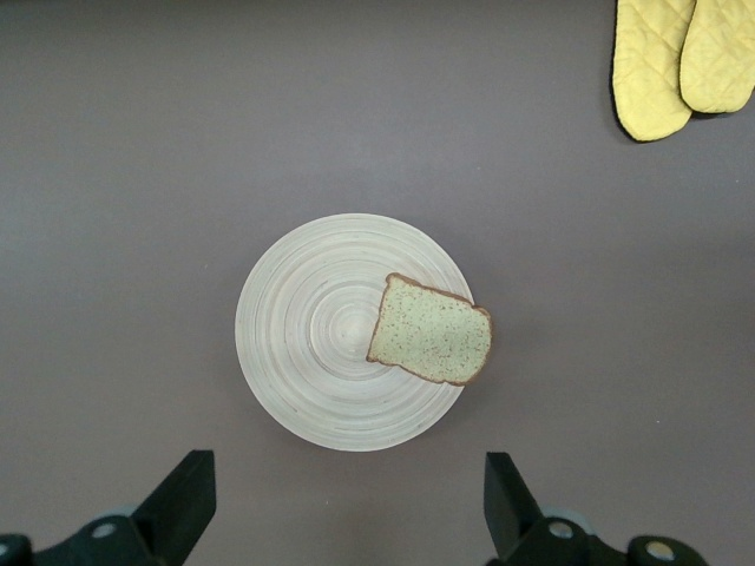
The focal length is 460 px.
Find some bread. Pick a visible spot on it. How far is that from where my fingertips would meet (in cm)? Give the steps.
Where the fingertips would meet: at (352, 460), depth ≈ 16.4 cm
Bread: at (431, 333), depth ≈ 55.2 cm
Ahead = object depth - fingertip depth = 55.2 - 16.4 = 38.8 cm
Right of the fingertips ≈ 7.1 cm
Down from the fingertips ≈ -0.8 cm
Straight-line distance = √(ahead² + right² + down²) = √(38.8² + 7.1² + (-0.8)²) = 39.5 cm
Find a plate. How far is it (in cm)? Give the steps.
Pixel: (313, 291)
Opposite edges: (339, 449), (363, 215)
Size in pixels = √((363 - 339)² + (449 - 215)²) = 235 px
Actual size ≈ 29.9 cm
Depth = focal length × actual size / size in pixels = 460 × 29.9 / 235 = 58.5 cm
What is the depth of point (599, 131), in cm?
56.8
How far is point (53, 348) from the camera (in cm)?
61.0
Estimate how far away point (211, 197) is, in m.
0.587
